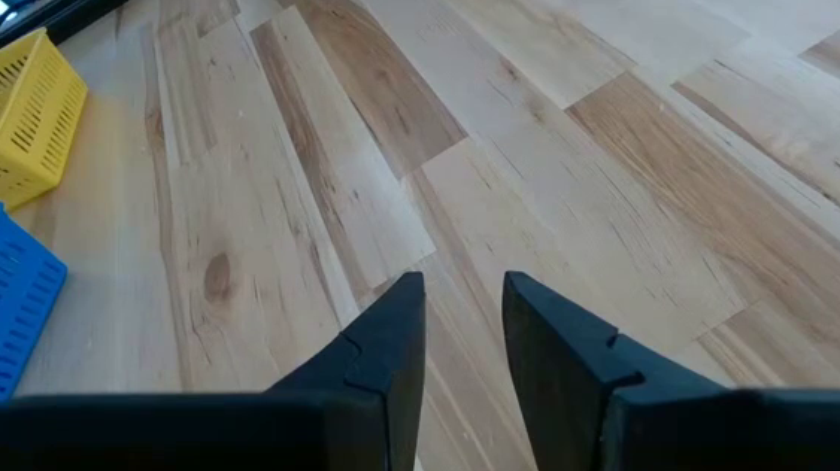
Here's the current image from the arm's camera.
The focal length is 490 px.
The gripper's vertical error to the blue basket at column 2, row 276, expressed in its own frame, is 7.2 centimetres down.
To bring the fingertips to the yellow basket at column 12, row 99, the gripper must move 31.1 centimetres to the left, 0.8 centimetres up and 26.1 centimetres forward.
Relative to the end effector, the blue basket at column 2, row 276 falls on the left.
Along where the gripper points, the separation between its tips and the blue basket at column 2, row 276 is 13.8 centimetres.
